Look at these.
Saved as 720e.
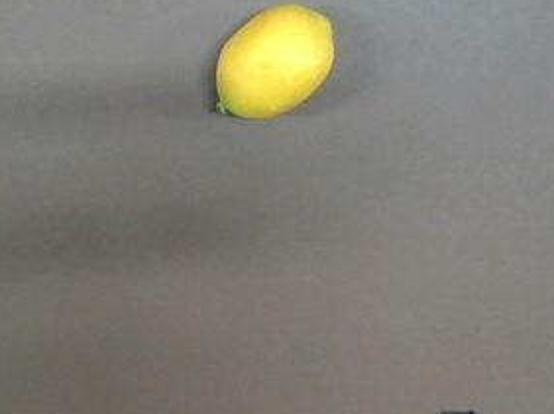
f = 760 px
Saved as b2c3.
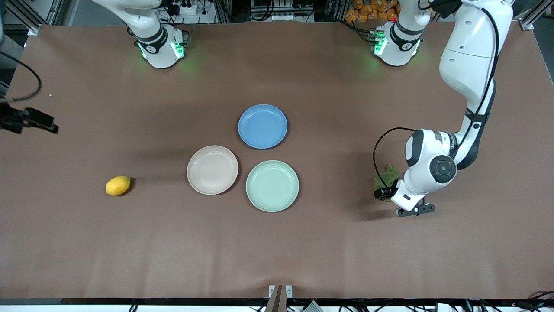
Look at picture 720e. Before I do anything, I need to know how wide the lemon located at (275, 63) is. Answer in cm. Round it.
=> Just about 8 centimetres.
